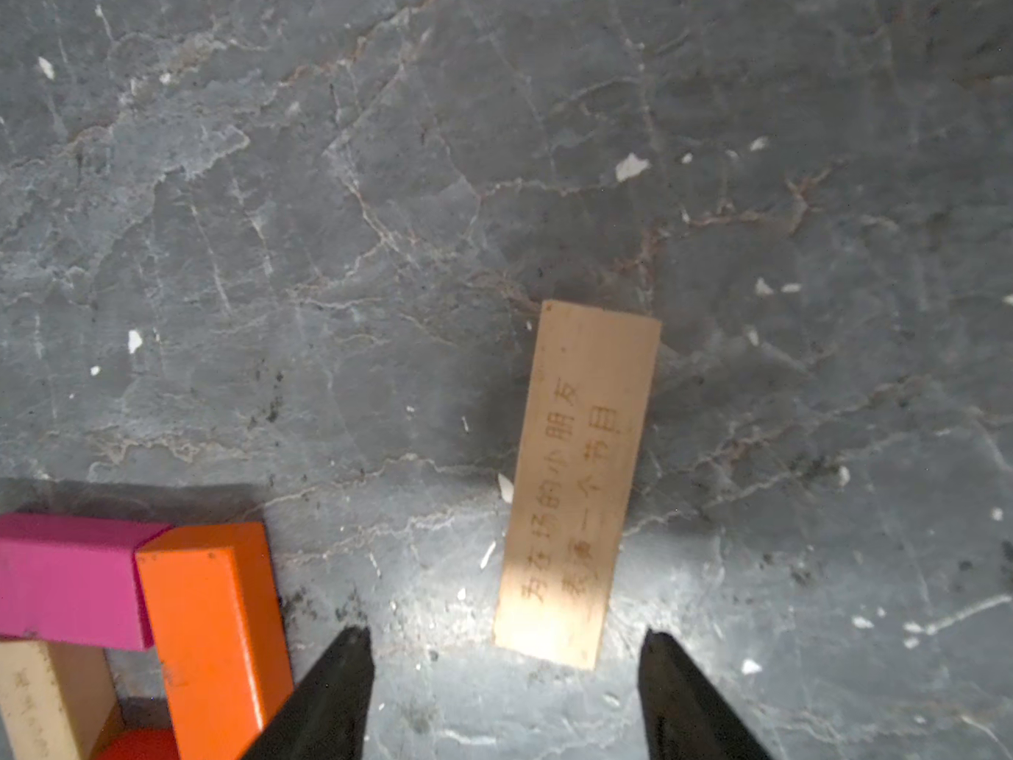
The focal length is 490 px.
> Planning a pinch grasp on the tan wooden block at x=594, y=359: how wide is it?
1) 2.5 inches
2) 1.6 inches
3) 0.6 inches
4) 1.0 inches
4
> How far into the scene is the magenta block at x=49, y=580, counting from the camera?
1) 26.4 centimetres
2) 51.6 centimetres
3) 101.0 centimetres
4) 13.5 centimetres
4
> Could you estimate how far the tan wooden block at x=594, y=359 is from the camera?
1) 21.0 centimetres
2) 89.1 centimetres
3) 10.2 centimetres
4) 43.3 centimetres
3
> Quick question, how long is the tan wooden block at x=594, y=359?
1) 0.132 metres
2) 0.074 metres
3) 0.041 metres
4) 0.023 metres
2
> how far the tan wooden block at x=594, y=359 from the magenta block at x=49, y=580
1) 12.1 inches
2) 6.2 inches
2
